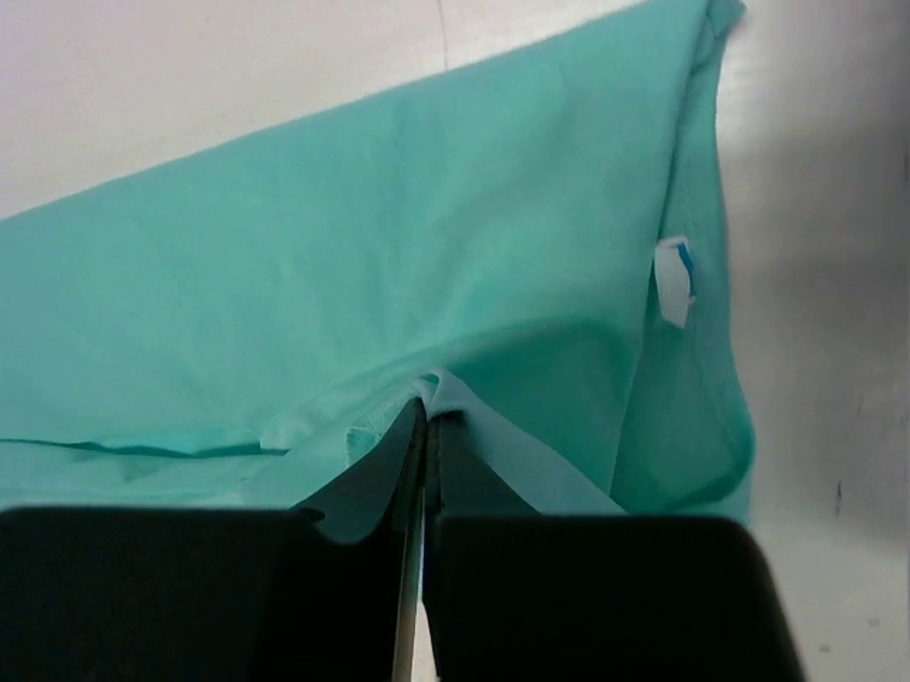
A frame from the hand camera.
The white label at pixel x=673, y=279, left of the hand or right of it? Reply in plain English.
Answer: Right for the white label at pixel x=673, y=279.
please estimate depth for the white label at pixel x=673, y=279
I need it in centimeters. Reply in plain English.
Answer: Its depth is about 19.7 centimetres.
